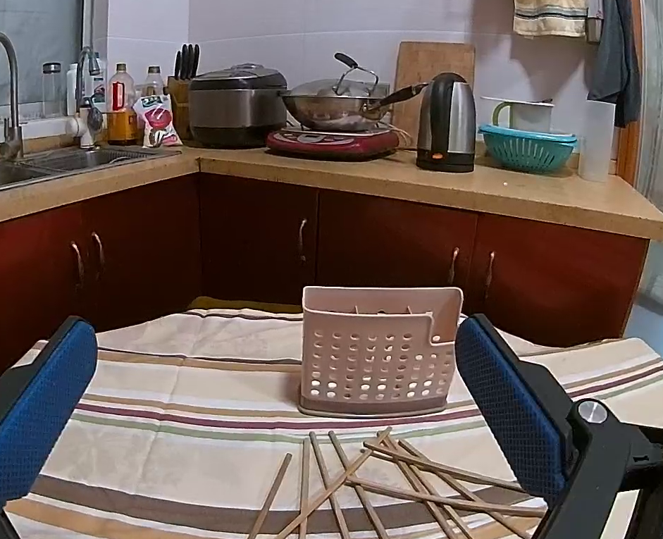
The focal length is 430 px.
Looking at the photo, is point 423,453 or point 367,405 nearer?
point 423,453

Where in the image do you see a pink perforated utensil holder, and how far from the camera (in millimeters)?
(376, 354), 469 millimeters

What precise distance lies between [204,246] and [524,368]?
45.58 inches

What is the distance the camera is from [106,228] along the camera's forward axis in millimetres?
852

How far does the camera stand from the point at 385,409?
505 mm

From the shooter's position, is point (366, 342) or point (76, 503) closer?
point (76, 503)

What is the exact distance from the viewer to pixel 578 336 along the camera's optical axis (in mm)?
820

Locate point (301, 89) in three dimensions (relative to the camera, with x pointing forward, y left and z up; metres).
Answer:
(1.104, 0.076, 0.484)

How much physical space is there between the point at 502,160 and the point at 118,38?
1380 mm

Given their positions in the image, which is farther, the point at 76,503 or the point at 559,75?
the point at 559,75

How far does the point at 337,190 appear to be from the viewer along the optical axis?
3.092 ft

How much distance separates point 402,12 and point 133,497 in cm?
145.7

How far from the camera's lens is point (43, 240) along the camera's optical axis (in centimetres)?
70.6

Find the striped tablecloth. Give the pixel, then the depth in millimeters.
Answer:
(165,421), 463 millimeters

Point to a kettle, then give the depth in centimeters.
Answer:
[447, 125], 93.5 centimeters

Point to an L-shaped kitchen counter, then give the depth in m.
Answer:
(418, 182), 0.867 m

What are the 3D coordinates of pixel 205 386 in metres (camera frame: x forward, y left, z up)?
(0.534, 0.158, -0.155)

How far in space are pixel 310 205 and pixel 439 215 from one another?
0.298 meters

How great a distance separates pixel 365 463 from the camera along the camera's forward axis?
439 millimetres

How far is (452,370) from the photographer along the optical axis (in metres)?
0.496

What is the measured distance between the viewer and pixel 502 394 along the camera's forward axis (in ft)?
0.314
